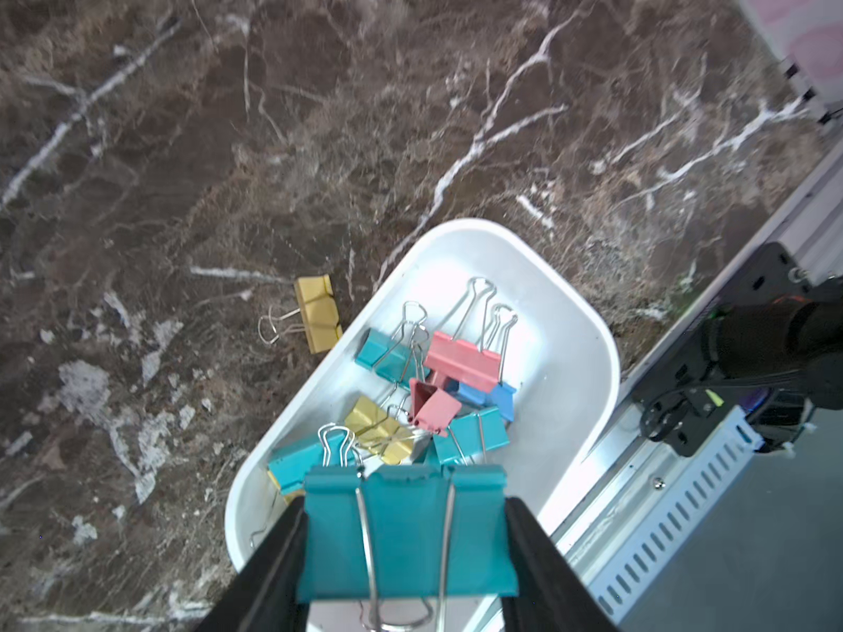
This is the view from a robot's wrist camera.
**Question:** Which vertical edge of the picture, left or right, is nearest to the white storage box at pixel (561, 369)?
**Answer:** right

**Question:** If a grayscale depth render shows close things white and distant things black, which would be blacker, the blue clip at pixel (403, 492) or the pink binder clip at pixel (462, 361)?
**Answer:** the pink binder clip

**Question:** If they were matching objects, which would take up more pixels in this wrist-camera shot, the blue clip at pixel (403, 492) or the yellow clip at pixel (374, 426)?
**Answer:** the blue clip

